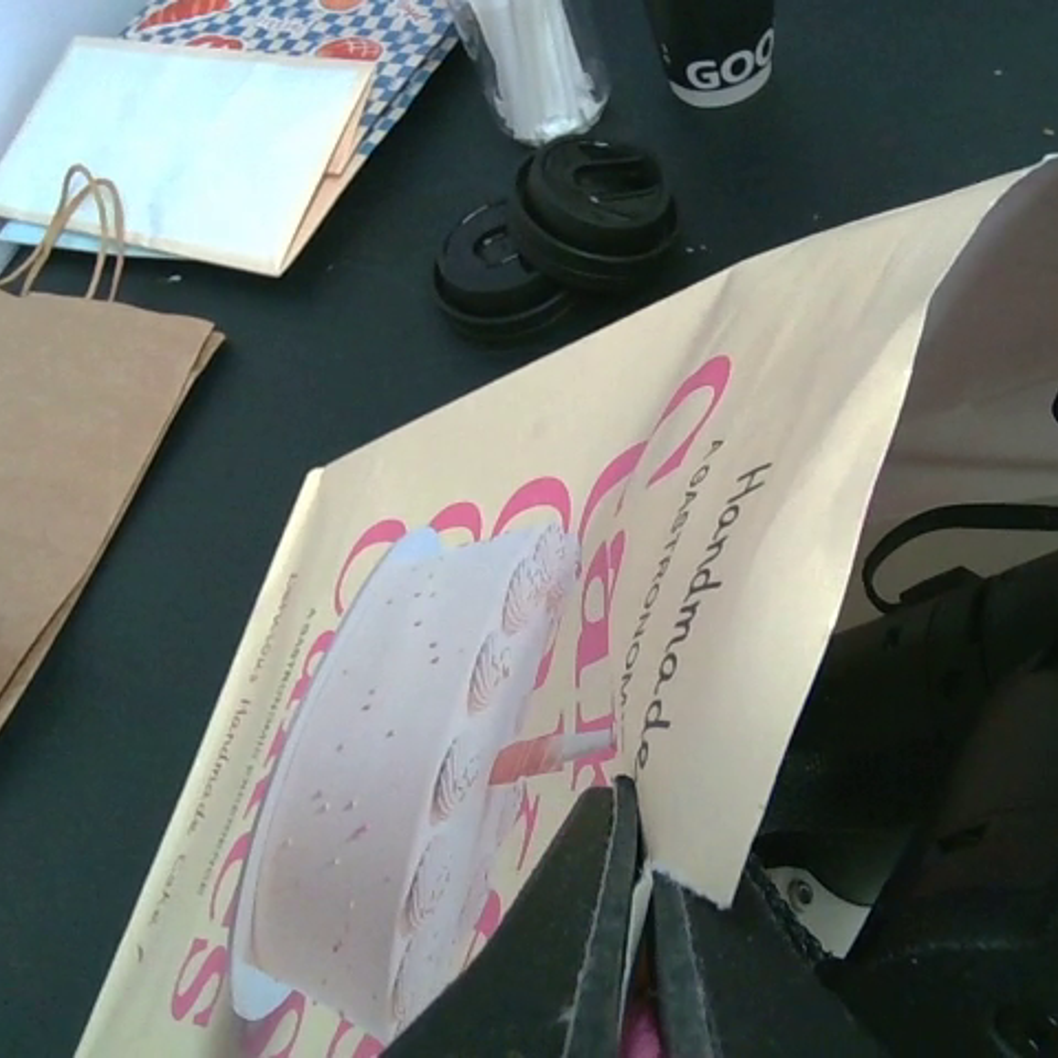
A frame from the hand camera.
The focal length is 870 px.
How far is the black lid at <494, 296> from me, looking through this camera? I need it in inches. 17.0 inches, roughly.
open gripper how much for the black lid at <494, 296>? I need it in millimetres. Somewhere near 50 millimetres.
